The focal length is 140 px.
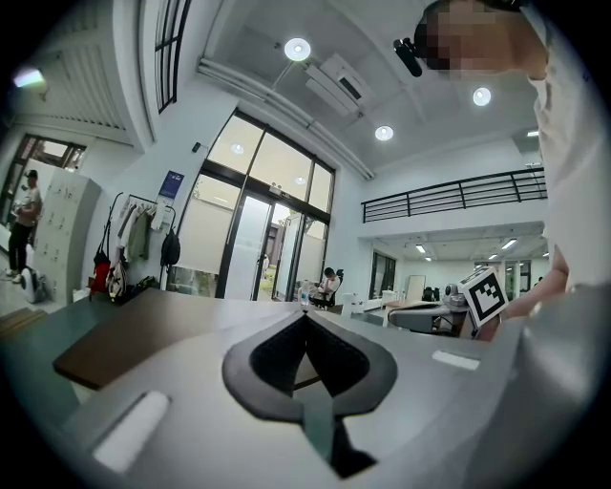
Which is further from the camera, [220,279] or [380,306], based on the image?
[380,306]

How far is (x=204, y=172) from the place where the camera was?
7.398 feet

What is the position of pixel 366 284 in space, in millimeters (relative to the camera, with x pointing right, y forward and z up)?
(2182, 4906, -1552)

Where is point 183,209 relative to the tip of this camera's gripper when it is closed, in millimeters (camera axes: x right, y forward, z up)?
(-2077, 1891, 592)

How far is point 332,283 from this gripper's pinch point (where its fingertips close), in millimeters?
3038

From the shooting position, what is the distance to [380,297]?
6101 millimetres

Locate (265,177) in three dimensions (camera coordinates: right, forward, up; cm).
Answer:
(-90.4, 305.8, 145.6)

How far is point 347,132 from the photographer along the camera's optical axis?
4101 mm

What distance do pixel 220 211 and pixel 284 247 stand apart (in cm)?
183.6

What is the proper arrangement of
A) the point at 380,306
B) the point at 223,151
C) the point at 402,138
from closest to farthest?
the point at 223,151
the point at 402,138
the point at 380,306

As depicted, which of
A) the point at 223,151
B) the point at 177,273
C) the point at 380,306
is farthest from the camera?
the point at 380,306

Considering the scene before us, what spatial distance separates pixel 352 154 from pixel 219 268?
469.5 cm

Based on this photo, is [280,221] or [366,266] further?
[366,266]

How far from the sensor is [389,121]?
3293 millimetres

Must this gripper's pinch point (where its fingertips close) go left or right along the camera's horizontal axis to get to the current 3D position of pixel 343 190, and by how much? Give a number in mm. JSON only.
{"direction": "right", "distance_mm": 1147}

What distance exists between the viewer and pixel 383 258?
6.241 metres

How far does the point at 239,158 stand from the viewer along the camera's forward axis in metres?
2.681

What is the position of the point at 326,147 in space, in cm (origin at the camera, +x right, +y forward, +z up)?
(63.5, 388.9, 282.7)

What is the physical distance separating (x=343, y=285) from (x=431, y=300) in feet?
18.395

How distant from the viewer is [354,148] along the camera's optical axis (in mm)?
4520

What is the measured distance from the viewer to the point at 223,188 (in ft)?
8.258

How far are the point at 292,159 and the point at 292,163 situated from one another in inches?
4.83

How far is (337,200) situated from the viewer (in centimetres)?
418.9

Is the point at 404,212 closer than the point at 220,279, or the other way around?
the point at 220,279

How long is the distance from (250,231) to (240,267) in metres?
0.754

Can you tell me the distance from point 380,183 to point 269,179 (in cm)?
372.2

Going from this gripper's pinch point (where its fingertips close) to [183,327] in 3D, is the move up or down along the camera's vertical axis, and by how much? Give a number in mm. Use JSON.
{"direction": "down", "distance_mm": 241}
